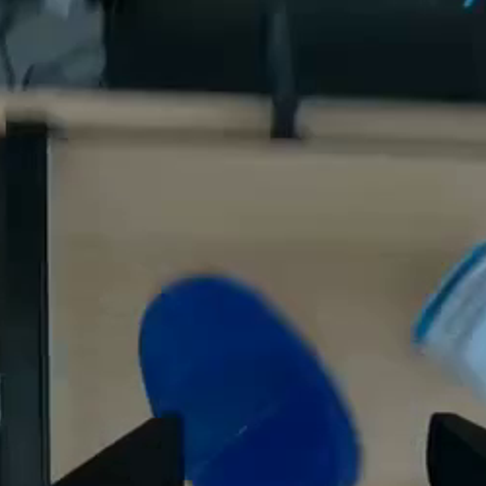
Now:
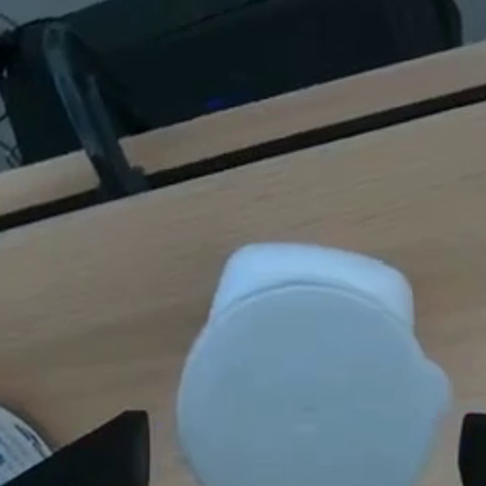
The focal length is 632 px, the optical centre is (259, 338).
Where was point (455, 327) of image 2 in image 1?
out of view
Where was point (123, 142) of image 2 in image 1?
[292, 107]
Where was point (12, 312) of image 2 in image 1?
[269, 215]
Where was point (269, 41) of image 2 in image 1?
[365, 55]
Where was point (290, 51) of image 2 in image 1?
[381, 70]
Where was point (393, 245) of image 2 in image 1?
out of view
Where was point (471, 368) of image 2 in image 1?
out of view
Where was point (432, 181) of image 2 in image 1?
out of view
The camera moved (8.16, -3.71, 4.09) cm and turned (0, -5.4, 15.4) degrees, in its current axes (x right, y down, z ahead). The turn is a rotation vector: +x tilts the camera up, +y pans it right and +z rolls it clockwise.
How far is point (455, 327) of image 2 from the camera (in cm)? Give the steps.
Same point in image 1: out of view, so can't triangulate
Estimated depth ≈ 17.2 cm
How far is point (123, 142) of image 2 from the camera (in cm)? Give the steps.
Same point in image 1: (292, 107)
Lens distortion: small
With the camera's turn undone = (292, 107) rotated by (0, 5.4, -15.4) degrees = (288, 97)
Shift in x = 288 - 123 = 165 px
Pixels from centre = 288 - 259 = 29 px
Depth = (focal length · move right - pixels from centre · move ahead) / shift = (632 · 8.16 - 29 · 4.09) / 165 = (5157.12 - 118.61) / 165 = 5038.51 / 165 = 30.5 cm
